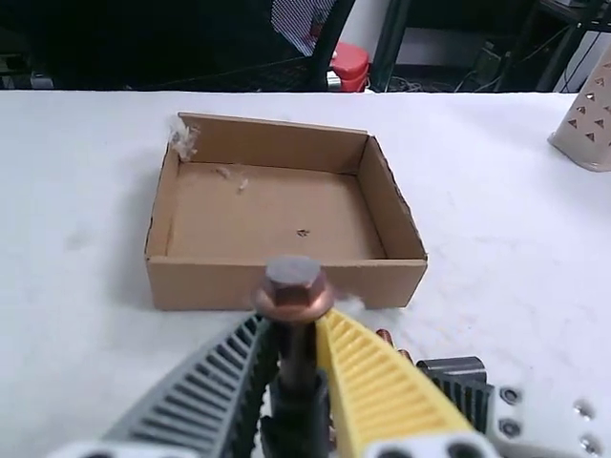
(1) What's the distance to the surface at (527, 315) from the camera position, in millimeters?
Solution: roughly 285 millimeters
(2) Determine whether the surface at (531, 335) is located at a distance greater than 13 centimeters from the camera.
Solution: yes
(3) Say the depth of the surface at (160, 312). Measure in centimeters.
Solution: roughly 23.7 centimeters
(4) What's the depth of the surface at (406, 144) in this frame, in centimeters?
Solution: roughly 42.4 centimeters
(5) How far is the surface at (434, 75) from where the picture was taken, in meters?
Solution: roughly 2.090 meters
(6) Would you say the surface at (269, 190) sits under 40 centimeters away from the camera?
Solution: yes
